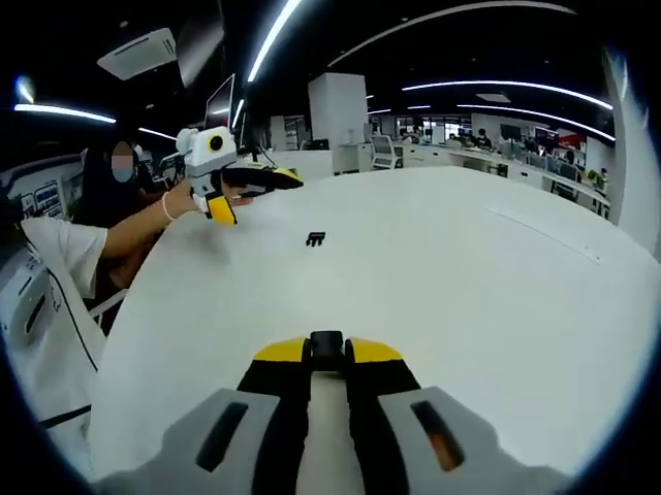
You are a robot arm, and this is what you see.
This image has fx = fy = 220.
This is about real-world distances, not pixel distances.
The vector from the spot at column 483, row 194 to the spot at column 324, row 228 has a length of forty-two centimetres.
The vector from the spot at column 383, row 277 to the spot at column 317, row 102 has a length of five hundred forty-three centimetres.
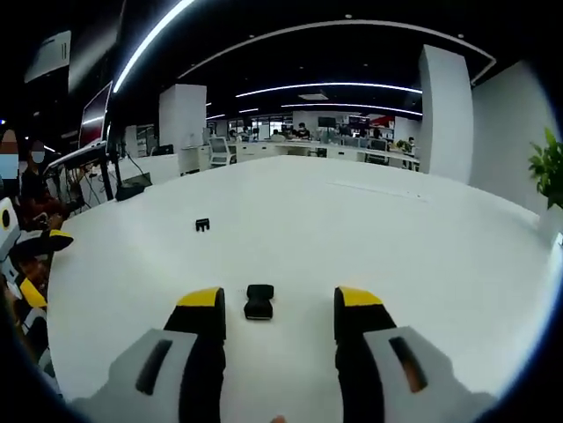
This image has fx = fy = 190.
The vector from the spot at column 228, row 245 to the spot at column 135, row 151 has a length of five hundred seventy-two centimetres.
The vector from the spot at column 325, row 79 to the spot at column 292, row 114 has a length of one hundred sixty-eight centimetres.
